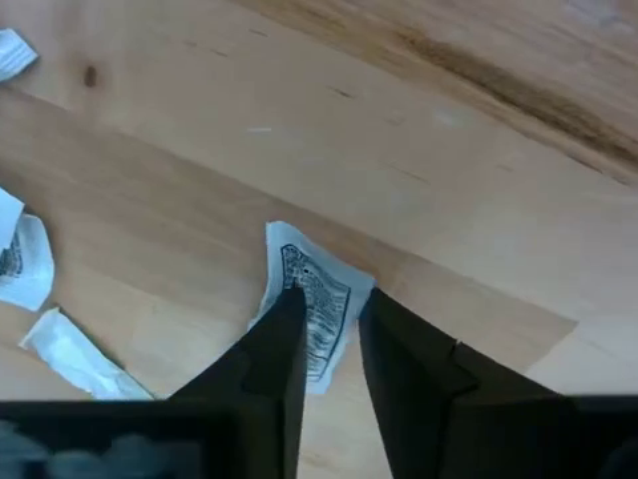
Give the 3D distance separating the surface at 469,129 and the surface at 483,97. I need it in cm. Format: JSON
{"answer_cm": 0.6}
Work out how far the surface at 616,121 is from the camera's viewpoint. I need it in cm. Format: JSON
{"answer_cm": 8.0}
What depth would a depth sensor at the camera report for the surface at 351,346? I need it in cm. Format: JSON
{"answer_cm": 11.8}
